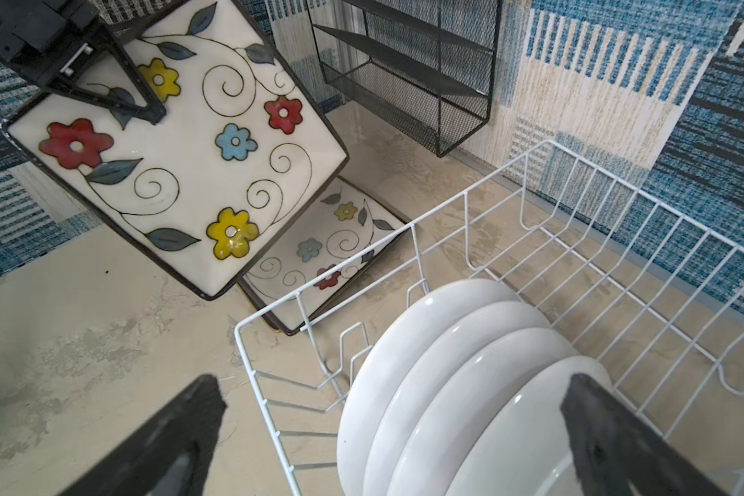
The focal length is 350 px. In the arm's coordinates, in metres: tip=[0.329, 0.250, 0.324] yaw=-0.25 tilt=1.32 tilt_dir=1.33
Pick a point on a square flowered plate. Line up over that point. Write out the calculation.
Square flowered plate: at (180, 138)
Going straight down, the gripper lands: below the image
Error right in the image ≈ -0.199 m
Error up in the image ≈ 0.250 m
Image right, in the arm's axes = (cos(yaw), sin(yaw)) = (cos(-0.25), sin(-0.25)) = (0.969, -0.247)
Image up, in the arm's axes = (-sin(yaw), cos(yaw)) = (0.247, 0.969)
Move = error right × image right + error up × image up = -0.199 × (0.969, -0.247) + 0.250 × (0.247, 0.969) = (-0.131, 0.291) m
Goal = tip + move = (0.329, 0.250) + (-0.131, 0.291) = (0.198, 0.541) m
Distance to move = √((-0.131)² + 0.291²) = 0.319 m
Lined up to begin with (within 0.02 m)? 0.319 ≥ 0.02, so no
